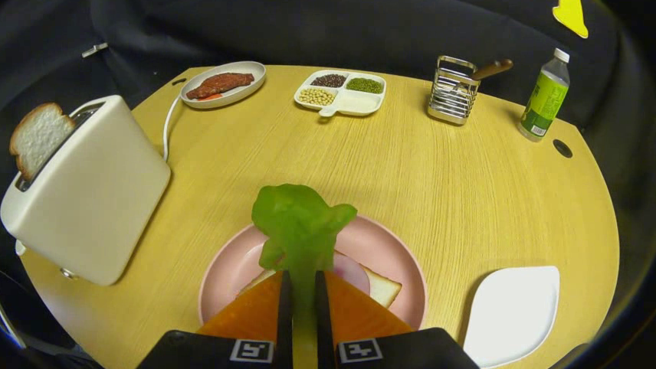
Input: Say how far the spot at pixel 395,23 is from the worktop @ 423,182. No need to be exact. Say it as you would aloud.
Output: forty-four centimetres
Input: Say how far the spot at pixel 341,271 is from the spot at pixel 353,310. No need to be exact. Say it as you would aloud.
Output: eleven centimetres
Input: Say how far the spot at pixel 243,248 is from the spot at pixel 211,256. No need to be exact. Say it as you would aloud.
Output: five centimetres
Input: Say how far the spot at pixel 193,1 is from the spot at pixel 359,342. No need to be exact. Say it as you would aloud.
Output: eighty-four centimetres
Input: Of the two, the spot at pixel 211,256 and the worktop @ 423,182, which one is farther back?
Output: the worktop @ 423,182
Input: camera to the spot at pixel 243,248 distance pls
No need to be exact. Say it as you would aloud.
Output: twenty-three centimetres
